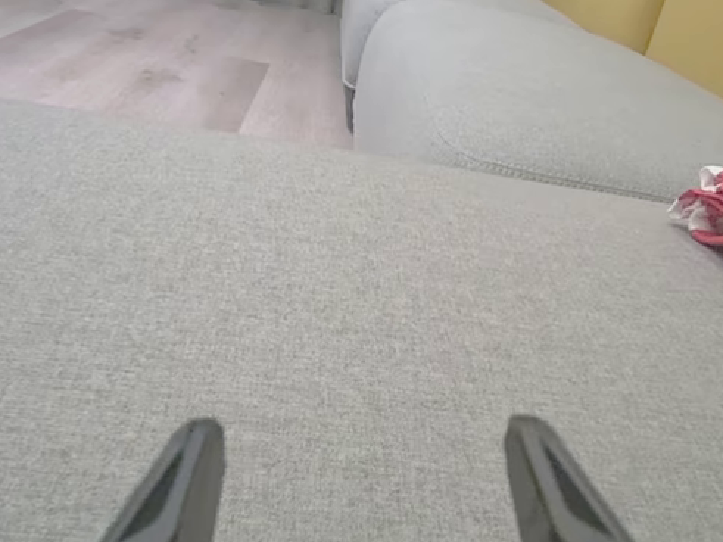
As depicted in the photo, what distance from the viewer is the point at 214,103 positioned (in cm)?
193.6

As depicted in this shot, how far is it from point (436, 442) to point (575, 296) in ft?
0.411

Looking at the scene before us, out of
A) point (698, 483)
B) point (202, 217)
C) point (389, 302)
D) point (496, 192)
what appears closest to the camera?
point (698, 483)

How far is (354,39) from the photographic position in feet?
6.636

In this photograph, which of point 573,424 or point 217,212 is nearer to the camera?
point 573,424

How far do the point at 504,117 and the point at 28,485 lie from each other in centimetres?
66.2

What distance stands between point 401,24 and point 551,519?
1.397 m

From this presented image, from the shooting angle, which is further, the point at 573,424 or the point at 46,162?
the point at 46,162

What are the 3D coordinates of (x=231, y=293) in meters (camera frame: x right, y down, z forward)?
(-0.048, 0.009, 0.269)

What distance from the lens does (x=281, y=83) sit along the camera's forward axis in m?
2.241

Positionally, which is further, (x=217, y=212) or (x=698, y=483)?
(x=217, y=212)

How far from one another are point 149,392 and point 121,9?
288.3 centimetres

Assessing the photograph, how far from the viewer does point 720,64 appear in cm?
137.9

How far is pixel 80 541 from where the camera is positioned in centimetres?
16.7

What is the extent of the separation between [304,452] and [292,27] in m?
3.151

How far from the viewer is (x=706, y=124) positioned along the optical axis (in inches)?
34.17

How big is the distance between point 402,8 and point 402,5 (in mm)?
40

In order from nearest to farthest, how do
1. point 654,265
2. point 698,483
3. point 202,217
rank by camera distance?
point 698,483 → point 202,217 → point 654,265

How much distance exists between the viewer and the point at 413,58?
3.598 feet

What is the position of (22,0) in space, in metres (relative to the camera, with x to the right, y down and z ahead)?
(-1.176, -0.931, 2.636)

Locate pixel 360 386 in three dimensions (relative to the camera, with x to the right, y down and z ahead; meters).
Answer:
(-0.001, 0.038, 0.234)

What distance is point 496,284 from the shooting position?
0.311m

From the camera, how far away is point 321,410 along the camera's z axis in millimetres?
220
